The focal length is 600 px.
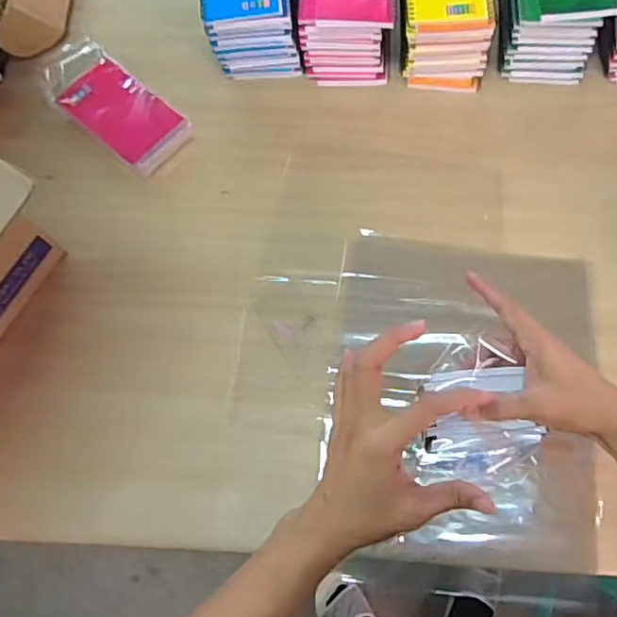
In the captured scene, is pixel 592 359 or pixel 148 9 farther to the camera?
pixel 148 9

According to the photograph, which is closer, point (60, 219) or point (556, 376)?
point (556, 376)

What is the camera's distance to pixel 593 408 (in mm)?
421

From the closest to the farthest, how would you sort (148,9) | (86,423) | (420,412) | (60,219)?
(420,412)
(86,423)
(60,219)
(148,9)

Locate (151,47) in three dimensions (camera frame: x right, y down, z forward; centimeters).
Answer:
(-19.5, -33.4, 79.5)

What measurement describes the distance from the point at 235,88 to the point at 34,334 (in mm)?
376

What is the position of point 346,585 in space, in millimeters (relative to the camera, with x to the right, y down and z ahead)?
(96, 641, 1388)

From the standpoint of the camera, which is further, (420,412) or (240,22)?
(240,22)

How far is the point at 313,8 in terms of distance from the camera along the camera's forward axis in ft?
2.232

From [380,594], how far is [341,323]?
1042mm

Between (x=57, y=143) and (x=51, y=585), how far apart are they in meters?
1.273

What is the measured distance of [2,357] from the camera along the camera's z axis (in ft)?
2.229

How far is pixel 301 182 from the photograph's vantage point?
697 mm

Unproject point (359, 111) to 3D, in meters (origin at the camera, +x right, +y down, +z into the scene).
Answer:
(0.068, -0.242, 0.739)

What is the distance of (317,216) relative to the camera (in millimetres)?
679

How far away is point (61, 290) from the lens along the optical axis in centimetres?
70.5

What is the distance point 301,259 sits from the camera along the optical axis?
663 mm

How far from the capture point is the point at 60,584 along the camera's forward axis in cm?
161.2

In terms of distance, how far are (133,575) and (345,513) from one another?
1.353m

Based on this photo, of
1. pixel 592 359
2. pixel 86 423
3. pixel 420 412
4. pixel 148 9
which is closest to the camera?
pixel 420 412

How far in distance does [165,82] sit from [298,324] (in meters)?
0.362

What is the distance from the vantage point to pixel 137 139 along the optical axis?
0.740m

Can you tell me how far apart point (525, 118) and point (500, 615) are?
110.3 centimetres
